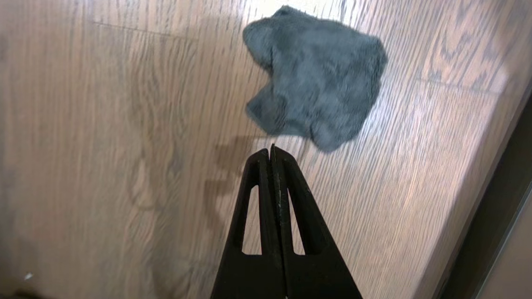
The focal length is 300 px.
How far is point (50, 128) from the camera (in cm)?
38.3
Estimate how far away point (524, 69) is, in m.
0.330
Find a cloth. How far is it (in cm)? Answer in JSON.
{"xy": [315, 76], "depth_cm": 29.0}
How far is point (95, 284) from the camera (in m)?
0.449
